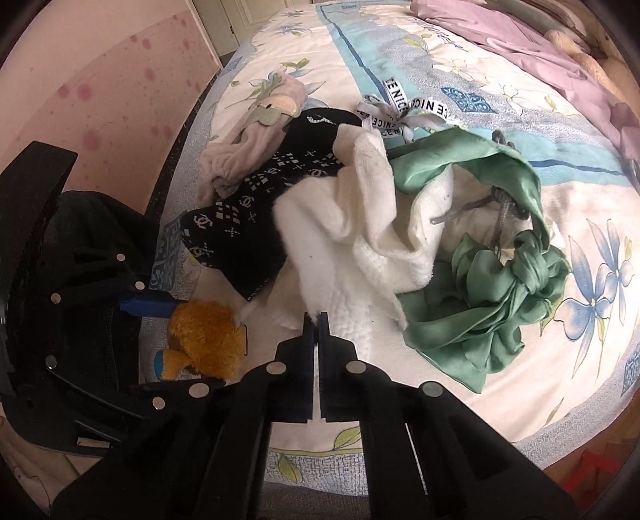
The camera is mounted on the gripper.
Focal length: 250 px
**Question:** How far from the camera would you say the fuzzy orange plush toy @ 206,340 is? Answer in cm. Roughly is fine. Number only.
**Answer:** 13

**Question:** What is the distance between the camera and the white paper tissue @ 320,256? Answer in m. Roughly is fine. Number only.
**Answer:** 0.11

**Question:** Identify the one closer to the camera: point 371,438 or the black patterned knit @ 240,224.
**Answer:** point 371,438

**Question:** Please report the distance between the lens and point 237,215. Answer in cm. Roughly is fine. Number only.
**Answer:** 17

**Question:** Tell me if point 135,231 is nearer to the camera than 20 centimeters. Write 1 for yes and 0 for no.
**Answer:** 0

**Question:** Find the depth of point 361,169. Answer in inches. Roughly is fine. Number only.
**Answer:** 4

